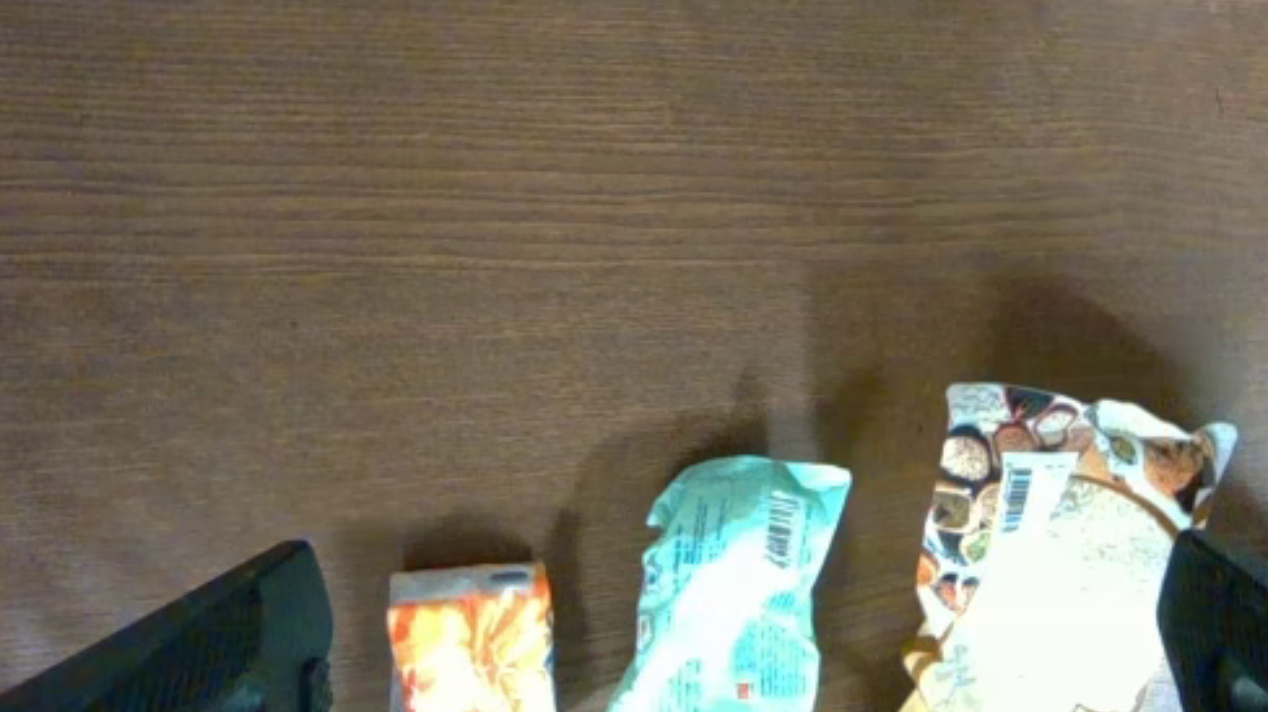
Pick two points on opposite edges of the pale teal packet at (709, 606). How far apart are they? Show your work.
Real size ≈ 6.2 cm
Edge pixels: (641, 595), (812, 623)
Size in pixels = √((812 − 641)² + (623 − 595)²) = 173 px
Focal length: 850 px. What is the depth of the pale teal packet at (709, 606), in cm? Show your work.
Depth = focal length × real size / size in pixels = 850 × 6.2 / 173 = 30.5 cm
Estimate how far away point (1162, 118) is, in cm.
36.0
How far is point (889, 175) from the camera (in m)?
0.333
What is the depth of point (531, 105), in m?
0.301
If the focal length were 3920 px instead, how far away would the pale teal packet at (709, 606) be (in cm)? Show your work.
Depth = focal length × real size / size in pixels = 3920 × 6.2 / 173 = 140.5 cm
